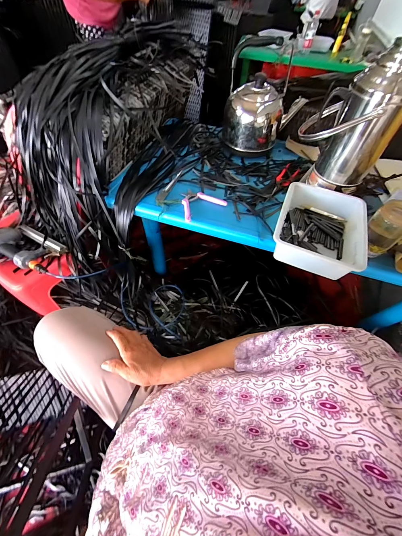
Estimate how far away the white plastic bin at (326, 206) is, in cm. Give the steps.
Edge pixels: (321, 187), (321, 276)
Actual span across the view ≈ 23.1 cm
Span in pixels = 276 - 187 = 89 px
Focal length ≈ 230 px
Depth = focal length * actual span / span in pixels = 230 * 23.1 / 89 = 59.7 cm
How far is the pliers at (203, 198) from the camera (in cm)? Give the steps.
Edge pixels: (184, 220), (226, 201)
Actual span across the view ≈ 13.7 cm
Span in pixels = sqrt((226 - 184)^2 + (220 - 201)^2) = 46 px
Depth = focal length * actual span / span in pixels = 230 * 13.7 / 46 = 68.5 cm
